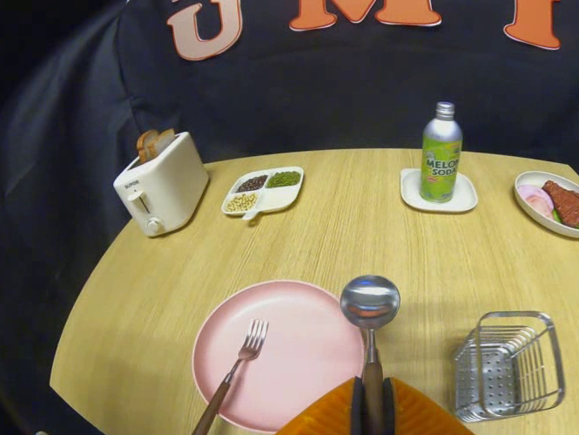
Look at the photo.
Please report the distance between the lens and the pale wood-grain table located at <349, 228>. I need it in centimeters. Roughly is fine. Spell it out. -> Forty-three centimetres
Could you check if the spot at <255, 65> is closer to the camera than 30 centimetres? (Y/N) -> N
depth of the spot at <327, 344>
I need it in centimeters. Roughly is fine. Spell it out. -> Twenty-seven centimetres
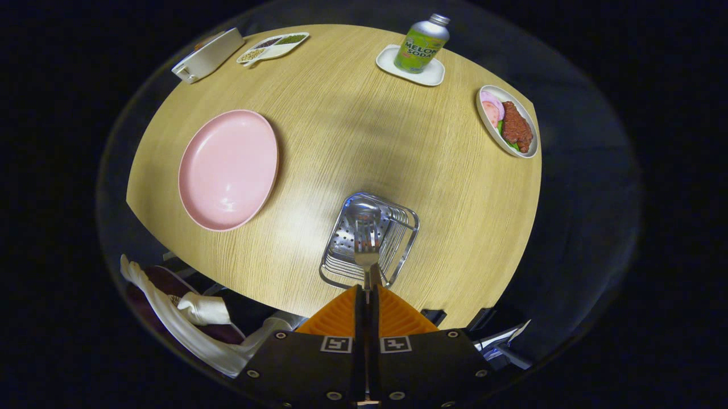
Please report the distance between the lens and the plate located at <228, 170>. I need it in centimeters. Roughly is fine. Spell it out. -> Twenty-two centimetres
Could you check if the spot at <389, 109> is closer to the camera than 40 centimetres? (Y/N) -> Y
depth of the spot at <240, 129>
I need it in centimeters. Roughly is fine. Spell it out. -> Twenty-one centimetres
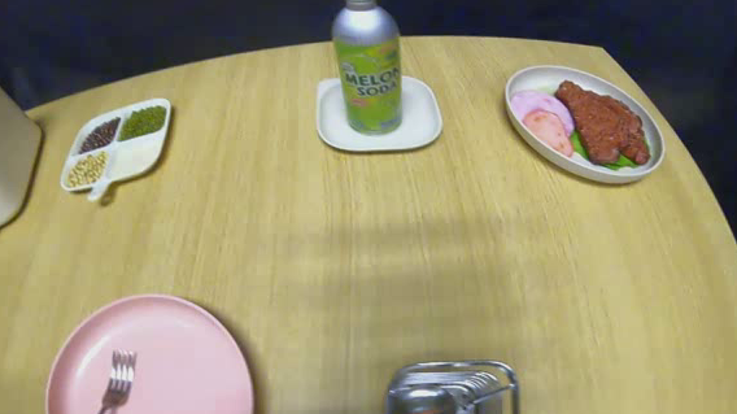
Please report the distance between the lens and the pink plate located at <187, 358>. I need it in centimeters. Roughly is fine. Spell it out. -> Thirty centimetres
Could you check if the spot at <498, 116> is closer to the camera than 20 centimetres? (Y/N) -> N
depth of the spot at <552, 223>
I need it in centimeters. Roughly is fine. Spell it out. -> Thirty-seven centimetres
